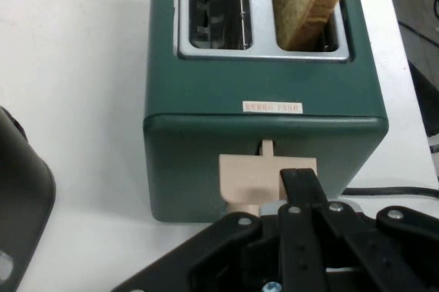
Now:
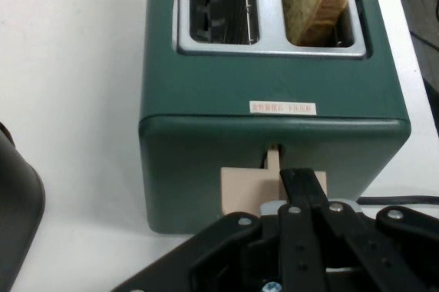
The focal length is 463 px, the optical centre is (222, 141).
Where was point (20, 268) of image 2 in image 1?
[34, 254]
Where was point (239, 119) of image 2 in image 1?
[233, 117]
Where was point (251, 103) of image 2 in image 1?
[244, 102]
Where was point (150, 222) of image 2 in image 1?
[154, 212]
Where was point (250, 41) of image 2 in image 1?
[244, 46]
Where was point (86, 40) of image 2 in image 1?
[92, 40]
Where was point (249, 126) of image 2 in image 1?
[242, 124]
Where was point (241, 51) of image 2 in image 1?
[236, 56]
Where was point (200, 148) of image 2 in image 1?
[199, 143]
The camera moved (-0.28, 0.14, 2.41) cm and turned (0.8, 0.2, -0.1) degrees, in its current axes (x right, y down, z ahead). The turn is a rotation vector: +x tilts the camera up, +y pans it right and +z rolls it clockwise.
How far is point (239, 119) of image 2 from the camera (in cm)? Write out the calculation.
In image 1: (233, 117)
Lens distortion: small
With the camera's turn undone = (233, 117) rotated by (-0.8, -0.2, 0.1) degrees = (231, 123)
Shift in x = 231 - 239 = -8 px, too small to triangulate
Estimated depth ~ 20.4 cm
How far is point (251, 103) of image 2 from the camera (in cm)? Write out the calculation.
In image 1: (244, 102)
Lens distortion: small
With the camera's turn undone = (244, 102) rotated by (-0.8, -0.2, 0.1) degrees = (242, 109)
Shift in x = 242 - 251 = -9 px, too small to triangulate
Estimated depth ~ 20.7 cm
